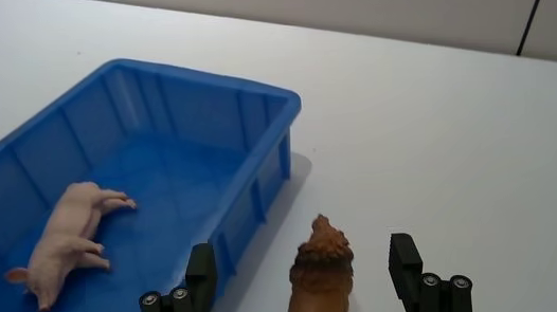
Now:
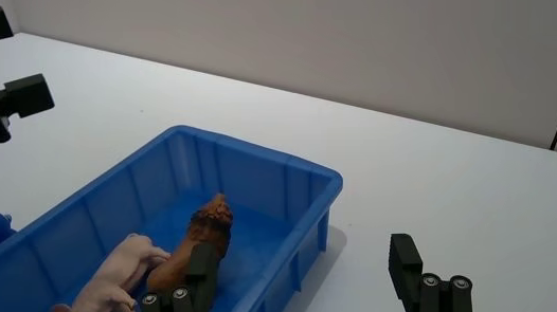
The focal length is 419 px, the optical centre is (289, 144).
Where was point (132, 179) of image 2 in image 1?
[68, 122]
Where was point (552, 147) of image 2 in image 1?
[518, 53]
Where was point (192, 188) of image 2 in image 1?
[140, 128]
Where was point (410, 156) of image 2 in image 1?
[372, 74]
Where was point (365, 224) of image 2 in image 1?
[330, 147]
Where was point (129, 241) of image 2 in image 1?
[74, 190]
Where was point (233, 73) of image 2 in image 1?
[177, 3]
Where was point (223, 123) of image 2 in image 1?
[170, 57]
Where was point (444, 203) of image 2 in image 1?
[409, 118]
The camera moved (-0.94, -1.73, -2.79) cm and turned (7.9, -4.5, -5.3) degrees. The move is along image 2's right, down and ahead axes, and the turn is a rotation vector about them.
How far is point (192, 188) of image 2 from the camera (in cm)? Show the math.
Same point in image 1: (140, 128)
Lens distortion: small
Without the rotation = (140, 128) rotated by (-7.9, 4.5, 5.3) degrees = (175, 174)
Shift in x = 175 - 192 = -17 px
Pixels from centre = 175 - 289 = -114 px
Depth = (focal length * move right - pixels from centre * move ahead) / shift = (419 * (-0.94) - (-114) * (-2.79)) / (-17) = (-393.86 - 318.06) / (-17) = -711.92 / (-17) = 41.9 cm
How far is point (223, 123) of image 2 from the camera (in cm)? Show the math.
Same point in image 1: (170, 57)
Lens distortion: small
Without the rotation = (170, 57) rotated by (-7.9, 4.5, 5.3) degrees = (212, 108)
Shift in y = 108 - 123 = -15 px
Pixels from centre = 108 - 144 = -36 px
Depth = (focal length * move down - pixels from centre * move ahead) / shift = (419 * (-1.73) - (-36) * (-2.79)) / (-15) = (-724.87 - 100.44) / (-15) = -825.31 / (-15) = 55.0 cm
